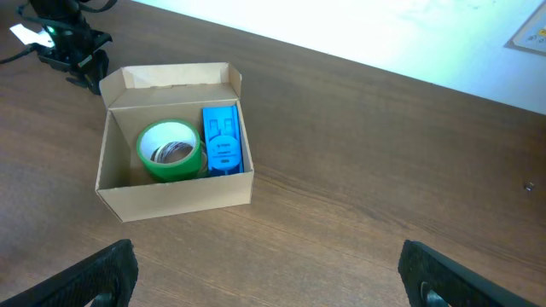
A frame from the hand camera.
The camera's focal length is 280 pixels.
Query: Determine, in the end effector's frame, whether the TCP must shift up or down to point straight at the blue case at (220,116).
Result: To aim directly at the blue case at (220,116), the end effector must shift, in its own frame, down.
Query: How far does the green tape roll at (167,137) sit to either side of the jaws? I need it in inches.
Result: 6.7 inches to the left to line up with the green tape roll at (167,137).
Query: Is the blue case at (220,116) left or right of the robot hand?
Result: That's left.
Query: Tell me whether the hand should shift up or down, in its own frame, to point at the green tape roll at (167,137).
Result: To aim directly at the green tape roll at (167,137), the end effector must shift, in its own frame, down.
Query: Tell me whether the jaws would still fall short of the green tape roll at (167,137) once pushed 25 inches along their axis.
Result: No.
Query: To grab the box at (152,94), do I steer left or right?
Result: Going by the photo, left.
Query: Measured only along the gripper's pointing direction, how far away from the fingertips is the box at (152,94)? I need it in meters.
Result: 0.360 meters from the fingertips.
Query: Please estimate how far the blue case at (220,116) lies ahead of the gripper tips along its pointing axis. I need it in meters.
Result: Still 0.346 meters.
